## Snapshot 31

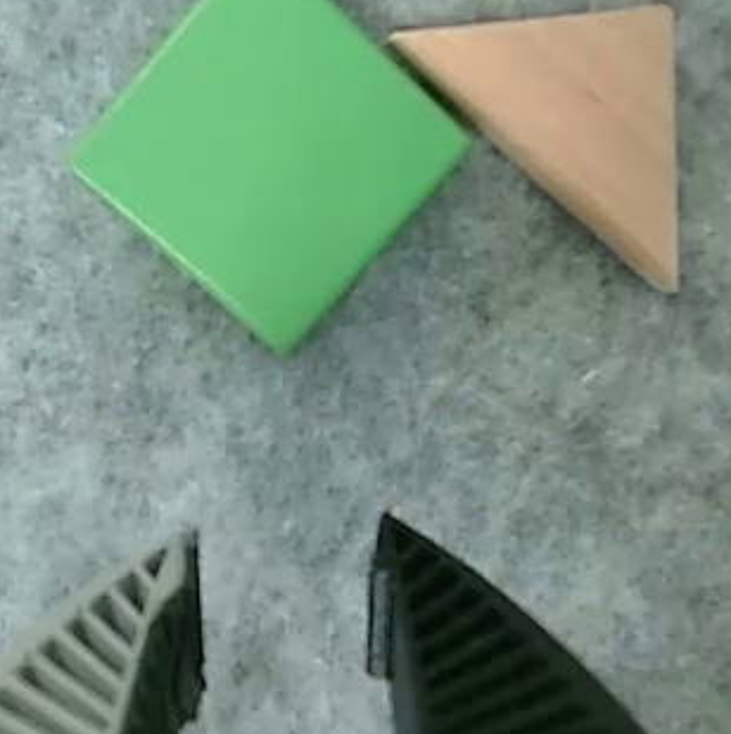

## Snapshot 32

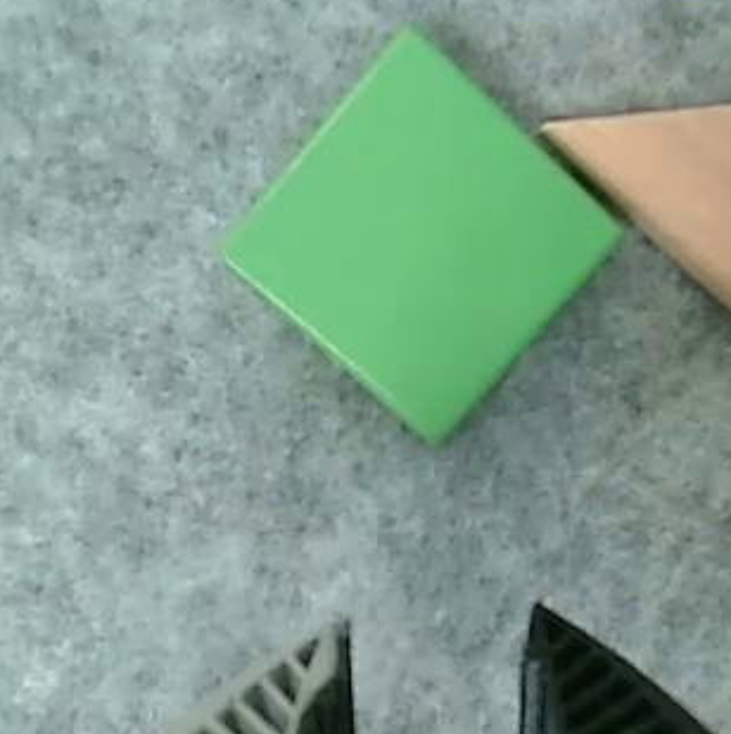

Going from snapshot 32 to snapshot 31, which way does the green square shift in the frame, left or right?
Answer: left
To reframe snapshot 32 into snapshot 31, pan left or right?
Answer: right
